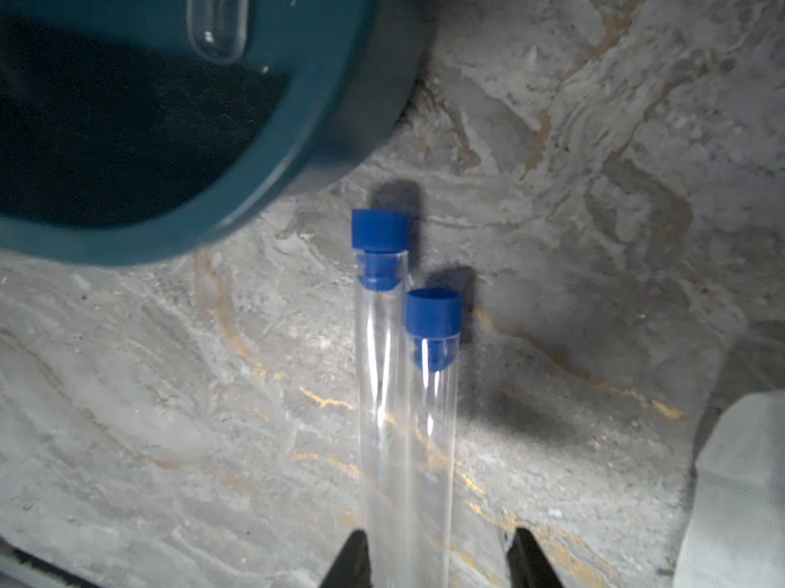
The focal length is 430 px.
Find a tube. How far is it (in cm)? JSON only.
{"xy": [380, 229], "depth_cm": 11.2}
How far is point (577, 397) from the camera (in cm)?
12.5
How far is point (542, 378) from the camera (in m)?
0.126
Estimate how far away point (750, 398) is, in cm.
11.5
